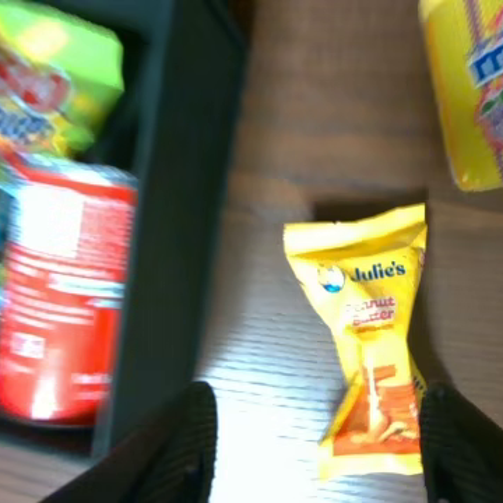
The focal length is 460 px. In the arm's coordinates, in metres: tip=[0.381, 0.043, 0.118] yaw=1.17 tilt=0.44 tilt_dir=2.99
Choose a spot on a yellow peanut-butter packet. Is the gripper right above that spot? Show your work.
Yellow peanut-butter packet: at (369, 336)
Where the gripper would land: (341, 326)
Gap right in the image ≈ 0.012 m
Gap up in the image ≈ -0.003 m
Image right, in the arm's axes = (cos(yaw), sin(yaw)) = (cos(1.17), sin(1.17)) = (0.390, 0.921)
Image up, in the arm's axes = (-sin(yaw), cos(yaw)) = (-0.921, 0.390)
Move = gap right × image right + gap up × image up = 0.012 × (0.390, 0.921) + (-0.003) × (-0.921, 0.390) = (0.007, 0.010) m
New position = tip + move = (0.381, 0.043) + (0.007, 0.010) = (0.388, 0.053) m
Length of the move = √(0.007² + 0.010²) = 0.012 m
Lined up (within 0.02 m)? 0.012 < 0.02, so yes
